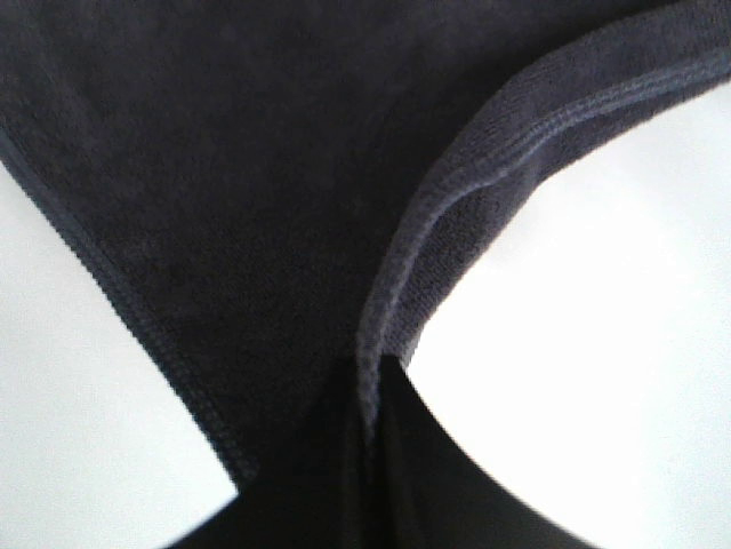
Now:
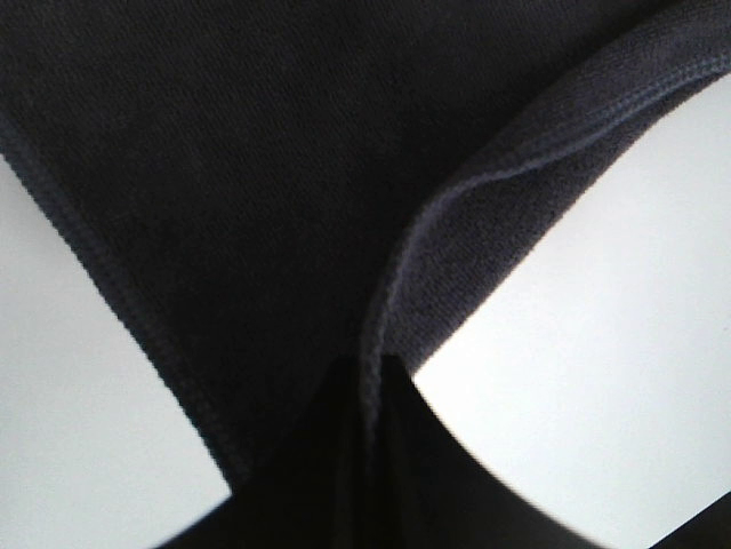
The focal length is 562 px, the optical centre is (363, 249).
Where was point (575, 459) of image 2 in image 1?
out of view
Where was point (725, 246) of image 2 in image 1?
[662, 403]
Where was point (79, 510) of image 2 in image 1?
out of view
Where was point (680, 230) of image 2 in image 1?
[622, 391]
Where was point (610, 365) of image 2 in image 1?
[579, 505]
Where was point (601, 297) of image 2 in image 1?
[564, 447]
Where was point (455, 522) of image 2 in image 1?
on the gripper
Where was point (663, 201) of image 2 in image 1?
[604, 369]
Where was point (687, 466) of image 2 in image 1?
out of view
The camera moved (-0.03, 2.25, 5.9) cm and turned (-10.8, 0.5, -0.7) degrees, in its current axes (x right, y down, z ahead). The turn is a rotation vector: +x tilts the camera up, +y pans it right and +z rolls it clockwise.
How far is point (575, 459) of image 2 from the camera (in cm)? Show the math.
Match in image 1: out of view, so can't triangulate
Depth ≈ 23.4 cm
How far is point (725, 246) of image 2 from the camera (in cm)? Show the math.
Match in image 1: (662, 403)
Lens distortion: small
Corrected for the turn = (662, 403) rotated by (10.8, -0.5, 0.7) degrees = (645, 296)
Shift in x = 645 - 725 = -80 px
Pixels from centre = 645 - 363 = 282 px
Depth = (focal length × move right - pixels from centre × move ahead) / shift = (562 × (-0.03) - 282 × 5.9) / (-80) = (-16.86 - 1663.8) / (-80) = -1680.66 / (-80) = 21.0 cm
